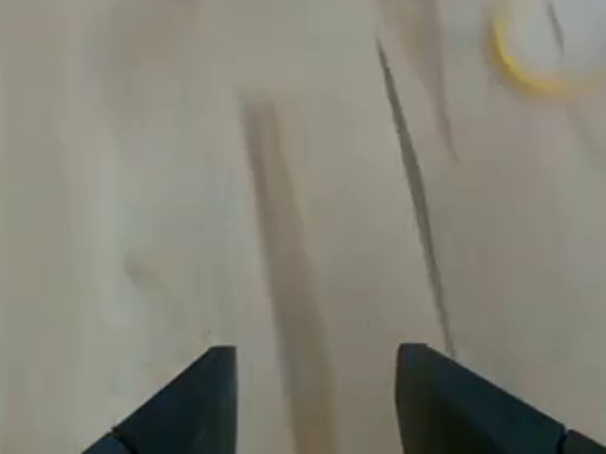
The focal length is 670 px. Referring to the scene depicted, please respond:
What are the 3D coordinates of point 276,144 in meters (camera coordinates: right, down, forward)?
(-0.008, -0.023, 0.193)

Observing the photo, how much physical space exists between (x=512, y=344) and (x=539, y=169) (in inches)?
2.04

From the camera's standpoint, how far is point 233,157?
190 millimetres

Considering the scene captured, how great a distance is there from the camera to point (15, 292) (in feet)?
0.566

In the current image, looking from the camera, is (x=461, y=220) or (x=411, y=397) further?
(x=461, y=220)

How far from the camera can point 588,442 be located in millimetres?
75

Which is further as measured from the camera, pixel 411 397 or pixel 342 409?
pixel 342 409

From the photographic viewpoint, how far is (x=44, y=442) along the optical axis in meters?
0.161

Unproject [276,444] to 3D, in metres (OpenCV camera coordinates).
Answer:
(-0.007, 0.055, 0.165)

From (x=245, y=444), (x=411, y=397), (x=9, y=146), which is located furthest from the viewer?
(x=9, y=146)

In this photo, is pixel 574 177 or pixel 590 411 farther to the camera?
pixel 574 177

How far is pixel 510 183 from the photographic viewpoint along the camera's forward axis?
19.4 centimetres

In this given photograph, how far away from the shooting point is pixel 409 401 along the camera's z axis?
101mm

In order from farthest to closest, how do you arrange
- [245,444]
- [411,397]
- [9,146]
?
[9,146] > [245,444] > [411,397]

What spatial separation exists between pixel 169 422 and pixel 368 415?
10.3cm

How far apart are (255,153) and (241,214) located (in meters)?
0.019

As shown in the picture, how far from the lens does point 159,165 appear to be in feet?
0.616

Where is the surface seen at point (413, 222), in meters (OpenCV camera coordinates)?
(0.030, -0.001, 0.188)

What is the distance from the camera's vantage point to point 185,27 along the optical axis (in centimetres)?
20.3

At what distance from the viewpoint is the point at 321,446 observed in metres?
0.166

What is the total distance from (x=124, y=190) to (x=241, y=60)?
5.2 cm

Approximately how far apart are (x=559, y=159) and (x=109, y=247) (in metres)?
0.130

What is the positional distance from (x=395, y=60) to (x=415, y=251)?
59 mm
